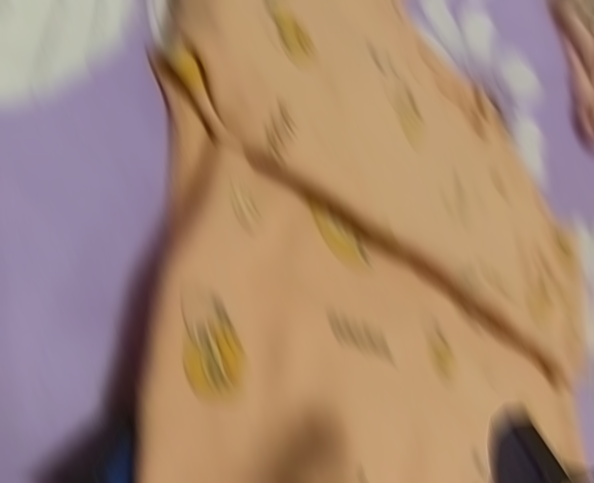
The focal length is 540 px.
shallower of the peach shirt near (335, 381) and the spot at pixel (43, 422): The spot at pixel (43, 422)
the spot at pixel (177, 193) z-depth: 139 mm
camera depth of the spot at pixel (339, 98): 196 mm
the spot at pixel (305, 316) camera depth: 151 mm
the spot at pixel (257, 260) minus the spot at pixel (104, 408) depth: 38 mm
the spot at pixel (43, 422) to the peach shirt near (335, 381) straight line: 85 mm
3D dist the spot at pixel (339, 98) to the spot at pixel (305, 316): 88 mm
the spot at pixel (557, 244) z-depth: 408 mm
